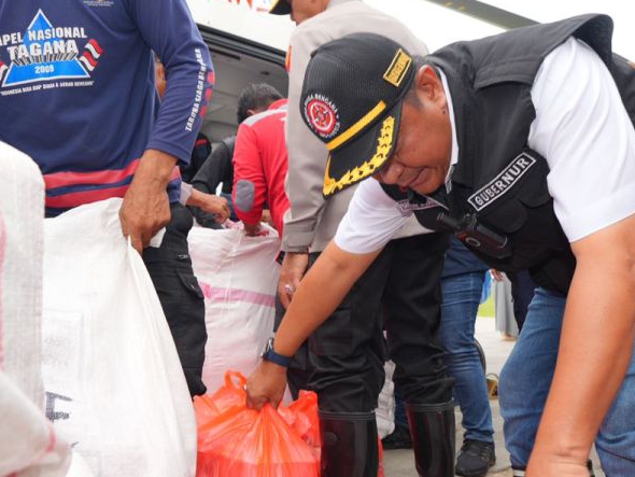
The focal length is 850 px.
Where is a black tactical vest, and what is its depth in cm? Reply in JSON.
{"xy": [516, 170], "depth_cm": 131.0}
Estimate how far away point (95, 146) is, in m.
1.56
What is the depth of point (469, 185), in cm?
138.1
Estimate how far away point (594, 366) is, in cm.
111.1
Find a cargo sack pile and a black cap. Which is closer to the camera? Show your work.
Cargo sack pile: at (235, 295), depth ~ 244.4 cm
Black cap: at (356, 103), depth ~ 133.9 cm
Comparison: 133.9 < 244.4
Closer to the camera: black cap
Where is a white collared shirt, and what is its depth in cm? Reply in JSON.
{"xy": [564, 144], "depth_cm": 123.8}
